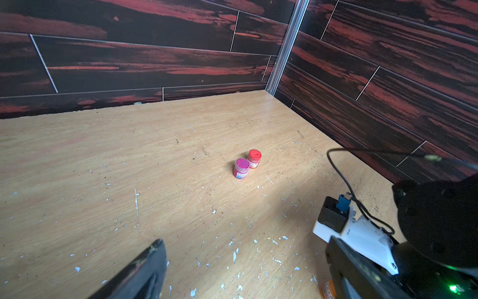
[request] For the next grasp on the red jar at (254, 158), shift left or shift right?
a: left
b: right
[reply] b
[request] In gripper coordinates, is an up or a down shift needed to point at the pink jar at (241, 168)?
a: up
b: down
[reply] b
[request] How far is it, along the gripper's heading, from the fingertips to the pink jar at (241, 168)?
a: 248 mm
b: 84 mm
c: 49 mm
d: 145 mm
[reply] a
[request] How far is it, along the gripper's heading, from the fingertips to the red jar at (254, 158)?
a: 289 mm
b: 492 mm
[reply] a
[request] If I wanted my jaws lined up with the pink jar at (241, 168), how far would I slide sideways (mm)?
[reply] Left: 7 mm
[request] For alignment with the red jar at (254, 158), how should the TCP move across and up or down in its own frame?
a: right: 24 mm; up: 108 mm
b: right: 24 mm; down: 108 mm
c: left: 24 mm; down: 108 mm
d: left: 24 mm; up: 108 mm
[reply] b
